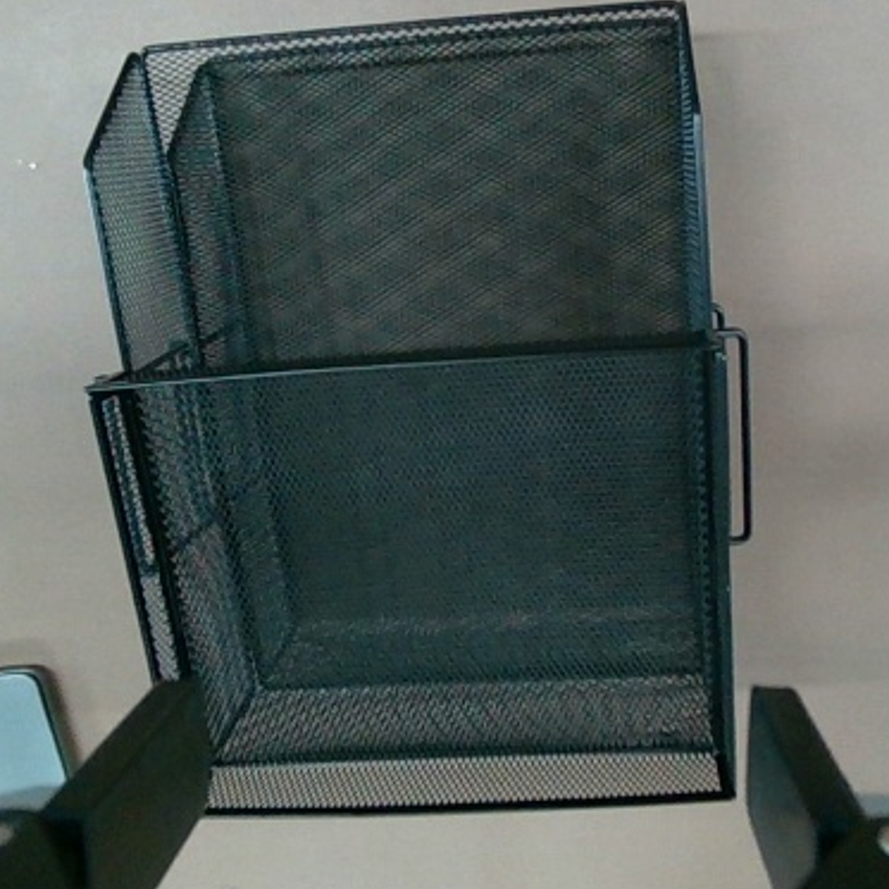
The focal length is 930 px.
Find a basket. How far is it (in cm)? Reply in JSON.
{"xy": [411, 418], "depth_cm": 51.1}
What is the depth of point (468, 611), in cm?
53.6
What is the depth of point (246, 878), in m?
0.60
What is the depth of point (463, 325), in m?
0.50
